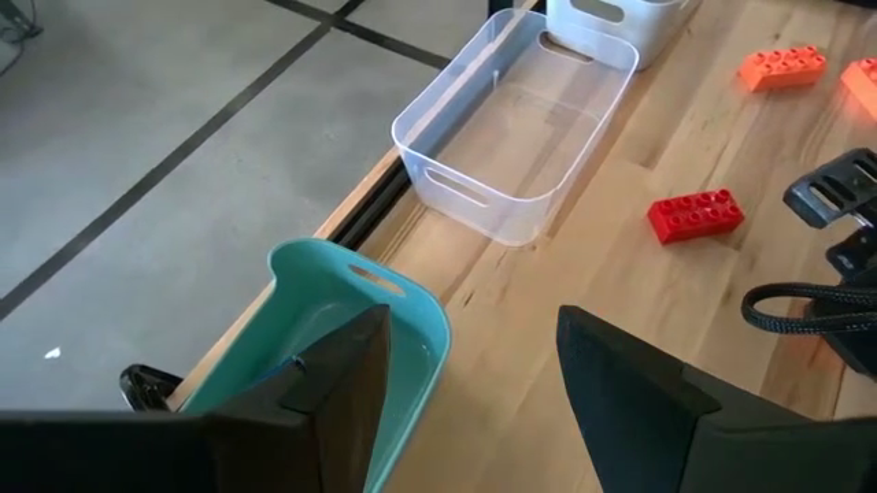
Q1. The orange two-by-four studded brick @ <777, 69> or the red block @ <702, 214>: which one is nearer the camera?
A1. Between the orange two-by-four studded brick @ <777, 69> and the red block @ <702, 214>, the one more in the foreground is the red block.

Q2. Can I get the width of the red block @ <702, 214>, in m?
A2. The span of the red block @ <702, 214> from edge to edge is 0.035 m.

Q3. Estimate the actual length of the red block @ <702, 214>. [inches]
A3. Measured along its longest side, the red block @ <702, 214> is about 2.7 in.

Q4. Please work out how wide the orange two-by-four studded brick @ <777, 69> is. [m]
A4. The span of the orange two-by-four studded brick @ <777, 69> from edge to edge is 0.038 m.

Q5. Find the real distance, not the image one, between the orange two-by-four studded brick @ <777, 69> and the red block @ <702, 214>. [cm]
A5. Straight-line distance, the orange two-by-four studded brick @ <777, 69> to the red block @ <702, 214>: 20.2 cm.

